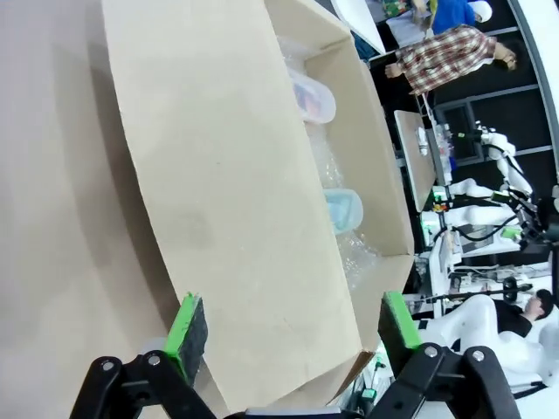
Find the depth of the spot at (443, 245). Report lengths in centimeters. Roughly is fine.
221
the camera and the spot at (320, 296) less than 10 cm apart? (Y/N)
N
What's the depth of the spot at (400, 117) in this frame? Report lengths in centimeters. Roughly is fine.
192
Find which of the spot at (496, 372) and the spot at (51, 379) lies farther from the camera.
spot at (51, 379)
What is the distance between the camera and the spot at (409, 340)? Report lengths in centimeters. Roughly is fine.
10
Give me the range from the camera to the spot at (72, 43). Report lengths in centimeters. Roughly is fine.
18
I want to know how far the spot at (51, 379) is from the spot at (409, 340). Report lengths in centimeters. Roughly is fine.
20
